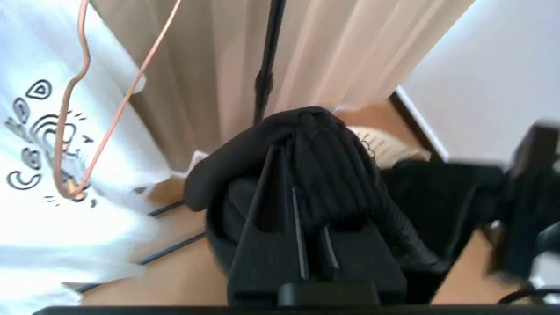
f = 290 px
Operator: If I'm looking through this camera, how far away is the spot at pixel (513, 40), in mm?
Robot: The depth is 978 millimeters.
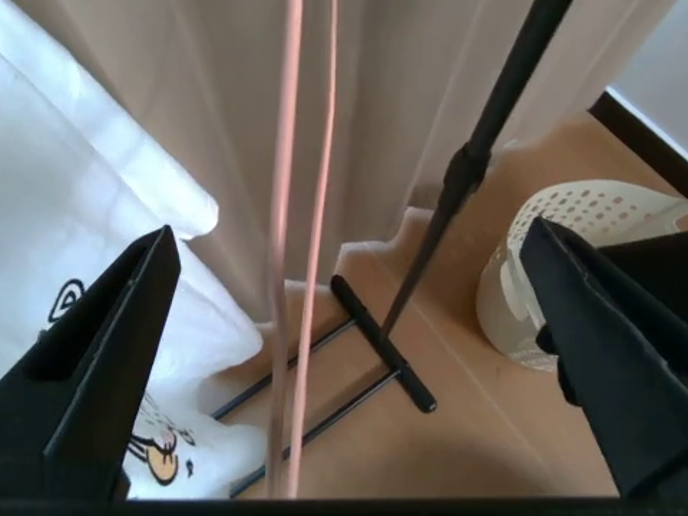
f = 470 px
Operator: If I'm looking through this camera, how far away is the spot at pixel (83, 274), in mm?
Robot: The depth is 319 millimeters.
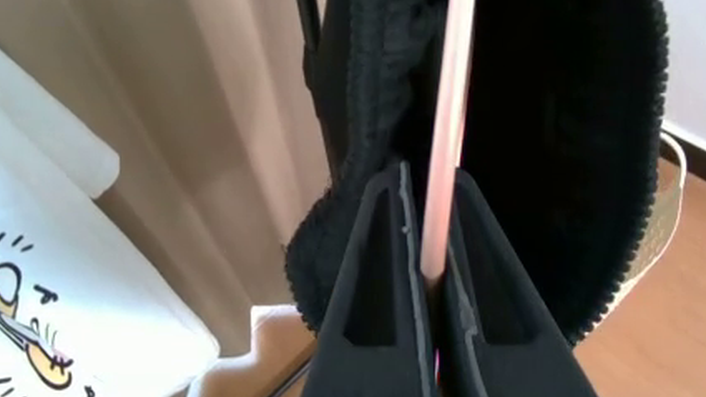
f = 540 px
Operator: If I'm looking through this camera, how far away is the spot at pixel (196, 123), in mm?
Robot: The depth is 794 millimeters.
